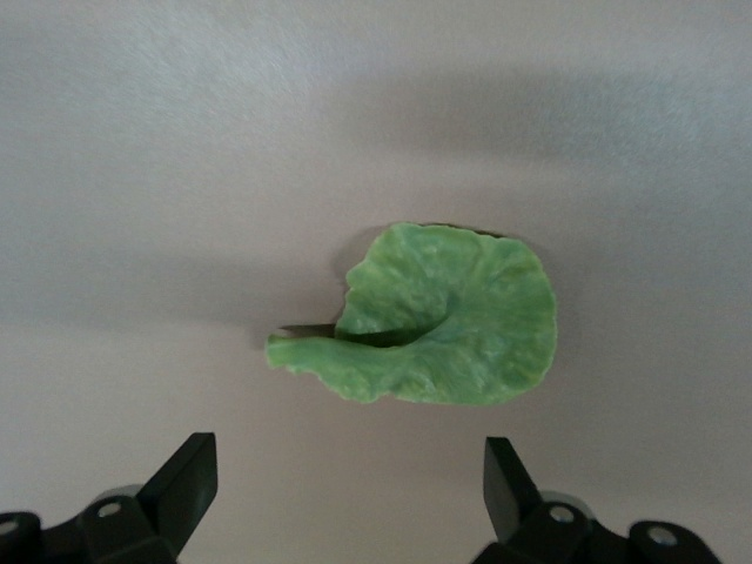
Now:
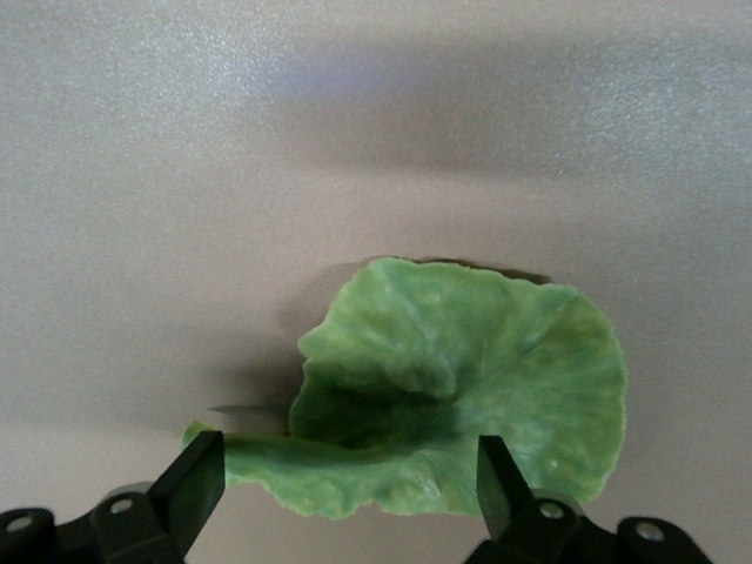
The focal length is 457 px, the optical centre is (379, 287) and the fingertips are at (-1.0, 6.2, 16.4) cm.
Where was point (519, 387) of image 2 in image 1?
[487, 309]
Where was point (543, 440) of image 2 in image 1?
[504, 348]
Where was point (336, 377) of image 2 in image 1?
[368, 300]
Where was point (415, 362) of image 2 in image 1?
[420, 291]
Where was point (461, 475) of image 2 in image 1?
[449, 374]
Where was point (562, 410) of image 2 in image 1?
[516, 328]
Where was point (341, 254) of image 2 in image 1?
[373, 219]
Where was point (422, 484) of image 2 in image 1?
[423, 382]
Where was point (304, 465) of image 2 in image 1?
[346, 360]
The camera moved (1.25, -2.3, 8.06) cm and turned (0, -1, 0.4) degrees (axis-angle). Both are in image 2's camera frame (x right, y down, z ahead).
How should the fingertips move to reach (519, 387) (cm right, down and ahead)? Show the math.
Same point in image 1: (487, 309)
Lens distortion: small
Corrected for the turn = (487, 309) rotated by (0, 1, -0.4) degrees = (496, 308)
Disparity in y = 308 - 387 = -79 px
Pixels from centre = 308 - 287 = 21 px
Depth = (focal length * move down - pixels from centre * move ahead) / disparity = (457 * (-2.3) - 21 * 8.06) / (-79) = (-1051.1 - 169.26) / (-79) = -1220.36 / (-79) = 15.4 cm
Right of the camera = (x - centre x) * depth / focal length = (519 - 379) * 15.4 / 457 = 4.7 cm
Down from the camera = (y - centre y) * depth / focal length = (387 - 287) * 15.4 / 457 = 3.4 cm
Offset = (right, down, depth) - fingertips = (4.7, 3.4, 15.4) - (-1.0, 6.2, 16.4) = (5.7, -2.8, -1.0) cm
Would the fingertips close on that exact spot? no
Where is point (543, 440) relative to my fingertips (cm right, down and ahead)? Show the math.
Same point in image 1: (504, 348)
Lens distortion: small
Corrected for the turn = (504, 348) rotated by (0, 1, -0.4) degrees = (513, 347)
Disparity in y = 347 - 440 = -93 px
Pixels from centre = 347 - 287 = 60 px
Depth = (focal length * move down - pixels from centre * move ahead) / disparity = (457 * (-2.3) - 60 * 8.06) / (-93) = (-1051.1 - 483.6) / (-93) = -1534.7 / (-93) = 16.5 cm
Right of the camera = (x - centre x) * depth / focal length = (543 - 379) * 16.5 / 457 = 5.9 cm
Down from the camera = (y - centre y) * depth / focal length = (440 - 287) * 16.5 / 457 = 5.5 cm
Offset = (right, down, depth) - fingertips = (5.9, 5.5, 16.5) - (-1.0, 6.2, 16.4) = (6.9, -0.7, 0.1) cm
Would the fingertips close on that exact spot? no
